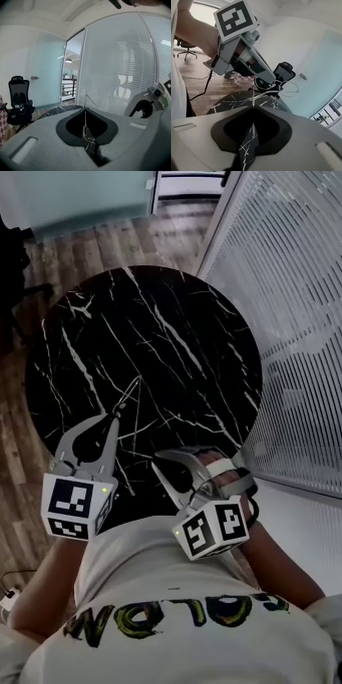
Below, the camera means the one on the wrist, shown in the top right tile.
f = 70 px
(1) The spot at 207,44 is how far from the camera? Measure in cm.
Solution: Roughly 10.0 centimeters.
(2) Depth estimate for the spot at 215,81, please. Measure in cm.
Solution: Somewhere near 144.9 centimeters.
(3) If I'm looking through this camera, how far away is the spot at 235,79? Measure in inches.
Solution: Somewhere near 68.5 inches.
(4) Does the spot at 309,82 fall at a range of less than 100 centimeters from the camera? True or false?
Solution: False
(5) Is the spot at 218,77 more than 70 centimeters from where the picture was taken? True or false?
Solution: True
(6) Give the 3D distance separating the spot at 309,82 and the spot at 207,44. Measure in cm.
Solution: I get 175.3 centimeters.
